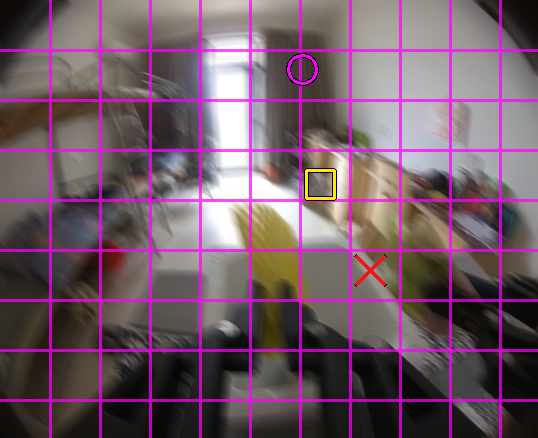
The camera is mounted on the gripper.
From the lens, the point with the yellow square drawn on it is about 229 centimeters away.
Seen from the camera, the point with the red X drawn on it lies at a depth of 19 centimeters.
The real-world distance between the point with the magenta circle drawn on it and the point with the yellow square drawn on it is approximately 208 centimeters.
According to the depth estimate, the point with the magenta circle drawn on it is 250 centimeters from the camera.
